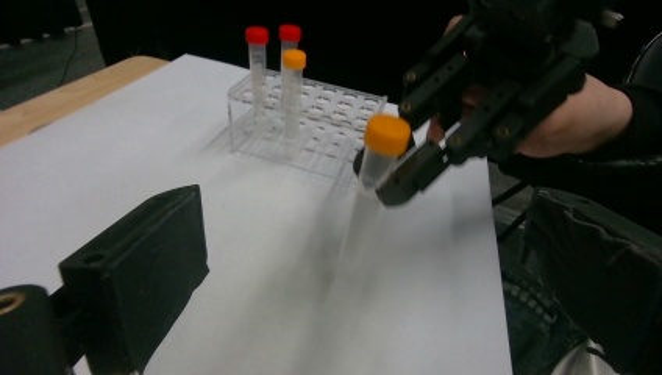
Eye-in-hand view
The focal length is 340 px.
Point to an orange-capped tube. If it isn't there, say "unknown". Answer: (381, 153)
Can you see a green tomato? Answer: No
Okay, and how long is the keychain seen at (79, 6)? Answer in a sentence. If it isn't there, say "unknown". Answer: unknown
